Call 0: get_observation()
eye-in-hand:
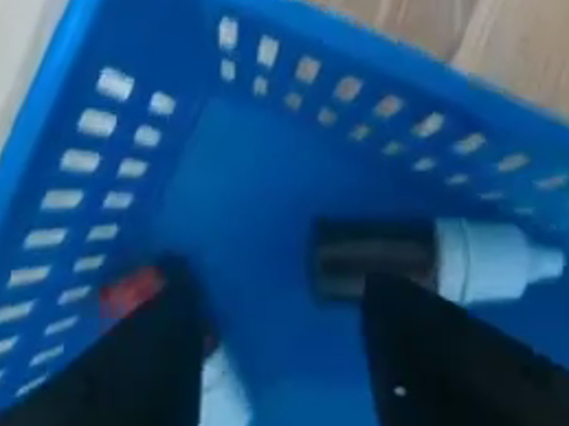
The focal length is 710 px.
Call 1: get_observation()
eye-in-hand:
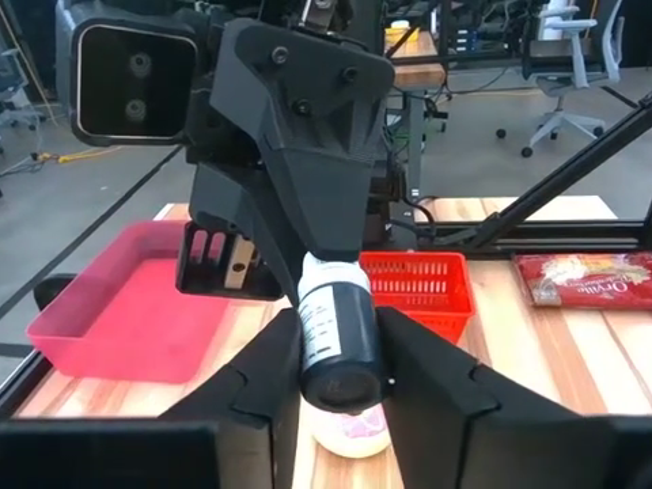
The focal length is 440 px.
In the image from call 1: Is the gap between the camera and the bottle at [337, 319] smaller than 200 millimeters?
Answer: Yes
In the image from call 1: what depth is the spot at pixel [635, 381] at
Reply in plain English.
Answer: Roughly 437 millimeters from the viewpoint.
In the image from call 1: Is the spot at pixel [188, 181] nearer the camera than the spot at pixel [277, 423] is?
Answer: No
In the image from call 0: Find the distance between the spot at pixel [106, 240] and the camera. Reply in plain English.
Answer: I'd say 147 millimeters.
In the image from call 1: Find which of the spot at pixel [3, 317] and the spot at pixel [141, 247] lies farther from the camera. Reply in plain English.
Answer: My answer is the spot at pixel [3, 317].
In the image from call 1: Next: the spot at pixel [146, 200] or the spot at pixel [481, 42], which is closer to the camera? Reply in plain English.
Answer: It looks like the spot at pixel [481, 42] is nearer.
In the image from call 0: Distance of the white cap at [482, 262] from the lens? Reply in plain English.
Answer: The camera is 143 millimeters from the white cap at [482, 262].
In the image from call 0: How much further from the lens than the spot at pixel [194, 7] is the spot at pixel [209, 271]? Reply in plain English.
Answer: The spot at pixel [209, 271] is farther by 52 millimeters.
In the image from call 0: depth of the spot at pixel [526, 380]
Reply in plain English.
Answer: Looks like 73 millimeters.
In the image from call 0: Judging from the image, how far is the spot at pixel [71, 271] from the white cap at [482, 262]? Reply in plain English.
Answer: ~81 millimeters
